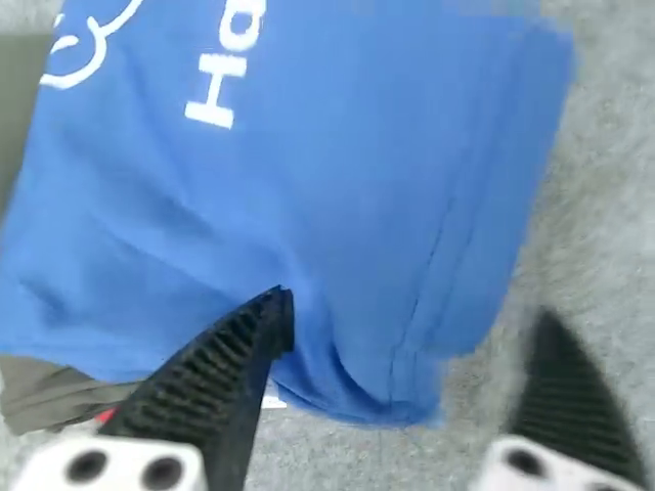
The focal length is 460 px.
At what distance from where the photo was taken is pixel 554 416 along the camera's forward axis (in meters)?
0.085

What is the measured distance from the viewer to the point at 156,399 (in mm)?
89

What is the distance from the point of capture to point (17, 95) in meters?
0.177

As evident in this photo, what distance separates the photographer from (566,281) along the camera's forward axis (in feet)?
0.742

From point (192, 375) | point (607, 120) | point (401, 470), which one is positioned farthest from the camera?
point (401, 470)

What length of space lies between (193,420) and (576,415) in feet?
0.229

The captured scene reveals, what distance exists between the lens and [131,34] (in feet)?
0.554

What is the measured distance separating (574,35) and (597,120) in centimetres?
3.9

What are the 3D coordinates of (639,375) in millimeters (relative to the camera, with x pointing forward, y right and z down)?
(237, 161, 69)

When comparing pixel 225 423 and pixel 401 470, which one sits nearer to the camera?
pixel 225 423

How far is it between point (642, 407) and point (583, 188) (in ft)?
0.397

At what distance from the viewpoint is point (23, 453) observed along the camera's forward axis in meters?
0.225

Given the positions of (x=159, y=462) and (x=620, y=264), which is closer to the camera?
(x=159, y=462)

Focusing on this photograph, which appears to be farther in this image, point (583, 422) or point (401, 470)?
point (401, 470)

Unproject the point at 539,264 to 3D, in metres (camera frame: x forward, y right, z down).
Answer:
(0.224, 0.104, 0.012)

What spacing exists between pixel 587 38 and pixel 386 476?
0.752 feet

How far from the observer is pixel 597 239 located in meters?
0.223

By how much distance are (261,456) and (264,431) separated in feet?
0.046

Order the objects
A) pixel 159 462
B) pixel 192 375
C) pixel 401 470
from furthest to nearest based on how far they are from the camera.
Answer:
pixel 401 470, pixel 192 375, pixel 159 462

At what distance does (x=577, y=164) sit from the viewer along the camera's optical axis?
0.216 meters

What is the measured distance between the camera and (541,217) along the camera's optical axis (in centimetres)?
22.0

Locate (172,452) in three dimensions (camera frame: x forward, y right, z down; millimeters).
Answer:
(75, -24, 34)
